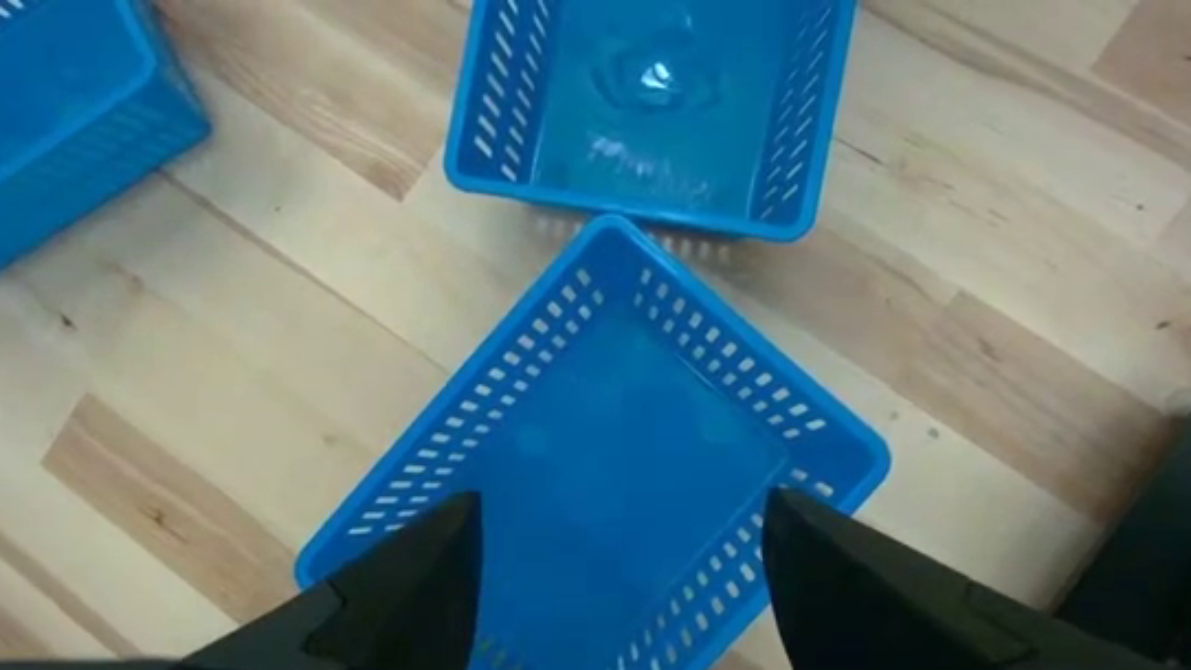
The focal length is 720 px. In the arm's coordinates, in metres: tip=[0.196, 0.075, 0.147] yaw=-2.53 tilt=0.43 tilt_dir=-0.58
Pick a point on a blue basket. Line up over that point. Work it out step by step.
Blue basket: pixel (607, 471)
Spot straight below the gripper: (659, 462)
Offset right in the picture ≈ -0.020 m
Offset up in the picture ≈ -0.003 m
Picture right, in the arm's axes = (cos(yaw), sin(yaw)) = (cos(-2.53), sin(-2.53)) = (-0.819, -0.574)
Picture up, in the arm's axes = (-sin(yaw), cos(yaw)) = (0.574, -0.819)
Move = offset right × picture right + offset up × picture up = -0.020 × (-0.819, -0.574) + (-0.003) × (0.574, -0.819) = (0.015, 0.014) m
Goal = tip + move = (0.196, 0.075) + (0.015, 0.014) = (0.211, 0.089) m
Length of the move = √(0.015² + 0.014²) = 0.021 m
Lined up before moving (within 0.02 m)? 0.021 ≥ 0.02, so no
